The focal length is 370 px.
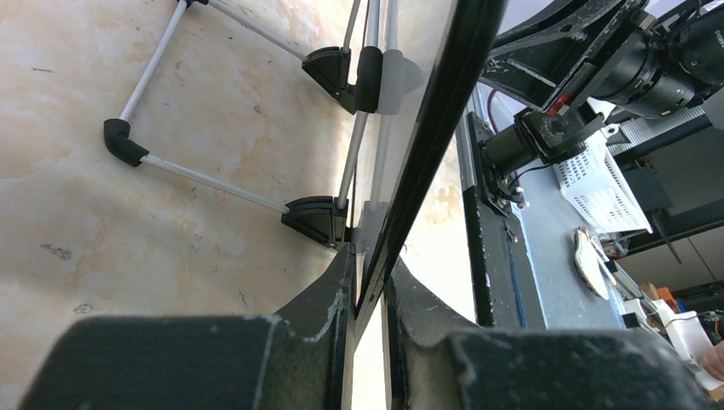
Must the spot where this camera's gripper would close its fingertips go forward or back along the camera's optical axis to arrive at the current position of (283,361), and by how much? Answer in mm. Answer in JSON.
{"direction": "back", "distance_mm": 109}

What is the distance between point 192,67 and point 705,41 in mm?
377

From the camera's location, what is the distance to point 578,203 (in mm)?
881

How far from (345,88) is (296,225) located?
15.3 cm

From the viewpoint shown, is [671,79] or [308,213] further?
[671,79]

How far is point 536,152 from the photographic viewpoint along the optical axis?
0.504 m

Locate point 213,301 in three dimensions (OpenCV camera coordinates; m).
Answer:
(-0.077, 0.048, 0.184)

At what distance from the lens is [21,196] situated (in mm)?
147

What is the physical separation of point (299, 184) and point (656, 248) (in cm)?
489.9

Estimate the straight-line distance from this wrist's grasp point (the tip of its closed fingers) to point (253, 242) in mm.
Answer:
94

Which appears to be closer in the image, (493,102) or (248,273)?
(248,273)

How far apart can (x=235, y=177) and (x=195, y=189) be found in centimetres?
2.8

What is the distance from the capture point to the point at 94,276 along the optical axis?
153mm

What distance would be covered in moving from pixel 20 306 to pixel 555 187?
89.4cm

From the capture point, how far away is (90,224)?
0.160m

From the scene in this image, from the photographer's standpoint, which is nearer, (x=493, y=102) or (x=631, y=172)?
(x=493, y=102)

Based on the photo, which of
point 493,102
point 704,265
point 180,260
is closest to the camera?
point 180,260

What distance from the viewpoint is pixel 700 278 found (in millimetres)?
3761

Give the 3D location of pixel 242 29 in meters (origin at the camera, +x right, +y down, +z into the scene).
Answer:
(-0.101, -0.140, 0.292)

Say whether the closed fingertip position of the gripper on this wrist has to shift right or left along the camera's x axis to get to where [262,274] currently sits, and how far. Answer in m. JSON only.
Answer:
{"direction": "left", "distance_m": 0.060}

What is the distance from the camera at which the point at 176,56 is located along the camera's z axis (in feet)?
0.765

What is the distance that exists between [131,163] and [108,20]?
0.311 ft

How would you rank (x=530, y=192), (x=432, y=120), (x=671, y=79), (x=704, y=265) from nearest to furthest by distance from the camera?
(x=432, y=120)
(x=671, y=79)
(x=530, y=192)
(x=704, y=265)

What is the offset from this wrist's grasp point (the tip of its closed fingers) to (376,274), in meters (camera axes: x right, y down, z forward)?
(0.002, -0.001, -0.053)

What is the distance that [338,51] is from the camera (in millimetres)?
309

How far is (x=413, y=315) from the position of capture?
0.269 ft

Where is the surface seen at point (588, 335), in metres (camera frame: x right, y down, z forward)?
(0.020, 0.012, 0.034)
